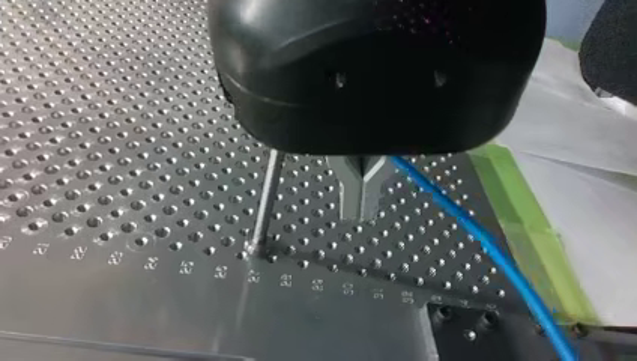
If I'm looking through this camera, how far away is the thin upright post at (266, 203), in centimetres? 26.8 cm
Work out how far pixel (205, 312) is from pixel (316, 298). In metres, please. 0.066 m
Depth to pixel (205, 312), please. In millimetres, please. 252 mm
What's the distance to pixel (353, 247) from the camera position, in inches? 12.5 in
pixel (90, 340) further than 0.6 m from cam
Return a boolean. False
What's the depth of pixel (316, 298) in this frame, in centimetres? 27.7 cm
